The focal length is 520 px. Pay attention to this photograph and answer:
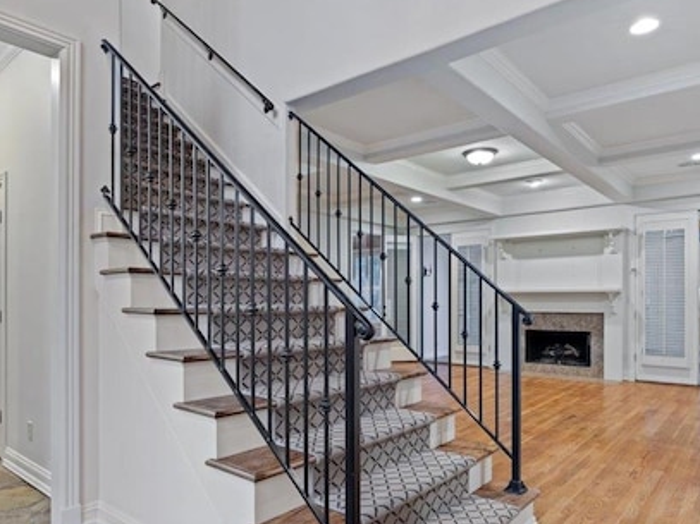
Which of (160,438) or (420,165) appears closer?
(160,438)

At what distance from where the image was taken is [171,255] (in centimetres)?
248

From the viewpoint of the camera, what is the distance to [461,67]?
3.08m

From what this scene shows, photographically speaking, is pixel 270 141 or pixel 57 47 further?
pixel 270 141

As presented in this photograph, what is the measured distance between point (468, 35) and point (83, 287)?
221 centimetres

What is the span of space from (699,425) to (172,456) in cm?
467

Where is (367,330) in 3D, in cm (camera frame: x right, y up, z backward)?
(5, -22, -160)

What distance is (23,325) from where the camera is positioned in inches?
137

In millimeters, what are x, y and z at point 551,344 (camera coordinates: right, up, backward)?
(3179, -1316, -8027)

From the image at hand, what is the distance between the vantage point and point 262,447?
2.07 m

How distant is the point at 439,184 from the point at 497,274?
2217 millimetres

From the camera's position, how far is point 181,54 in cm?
411

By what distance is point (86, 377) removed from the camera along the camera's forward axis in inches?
102

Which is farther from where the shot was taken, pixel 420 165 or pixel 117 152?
pixel 420 165

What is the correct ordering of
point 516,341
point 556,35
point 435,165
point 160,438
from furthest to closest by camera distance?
point 435,165
point 556,35
point 516,341
point 160,438

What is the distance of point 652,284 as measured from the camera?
23.1 ft

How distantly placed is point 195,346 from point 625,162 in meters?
5.23

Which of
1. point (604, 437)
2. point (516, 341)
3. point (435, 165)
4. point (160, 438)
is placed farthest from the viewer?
point (435, 165)

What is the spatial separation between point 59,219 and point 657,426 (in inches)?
194

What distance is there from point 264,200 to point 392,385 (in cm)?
146

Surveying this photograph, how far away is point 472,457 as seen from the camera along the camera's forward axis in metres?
2.56

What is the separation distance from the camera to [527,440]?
4.08 m

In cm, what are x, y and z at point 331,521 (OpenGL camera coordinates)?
(-7, -92, -177)
